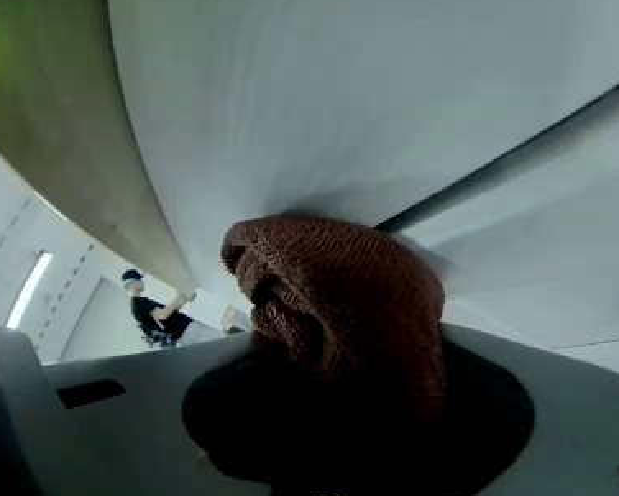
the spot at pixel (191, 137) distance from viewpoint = 6.4 centimetres
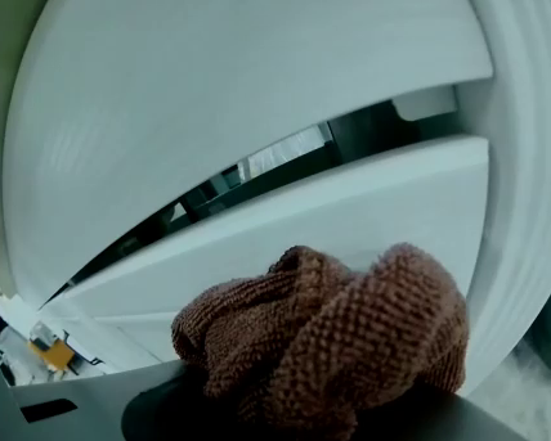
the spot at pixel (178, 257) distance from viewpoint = 7.6 centimetres
